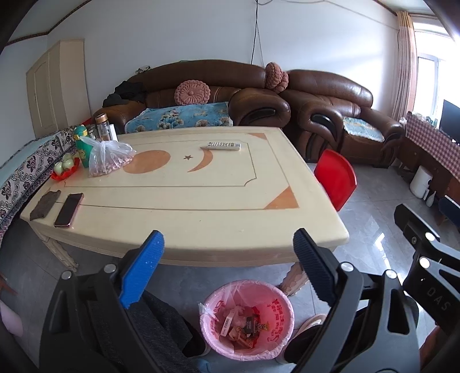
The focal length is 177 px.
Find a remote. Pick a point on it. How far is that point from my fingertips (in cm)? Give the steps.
Where the fingertips would meet: at (230, 231), depth: about 13.1 cm
Remote: at (224, 146), depth: about 71.7 cm
Ahead = object depth - fingertip depth = 71.7 - 13.1 = 58.6 cm
Right of the fingertips: about -2.2 cm
Down from the fingertips: about -19.5 cm
Total distance = sqrt(ahead^2 + right^2 + down^2) = sqrt(58.6^2 + (-2.2)^2 + (-19.5)^2) = 61.8 cm
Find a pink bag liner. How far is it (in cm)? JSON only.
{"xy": [273, 289], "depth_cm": 44.2}
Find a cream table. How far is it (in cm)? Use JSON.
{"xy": [201, 229], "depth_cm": 39.3}
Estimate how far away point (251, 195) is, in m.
0.49
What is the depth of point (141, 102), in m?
1.61
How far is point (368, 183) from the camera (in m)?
1.33
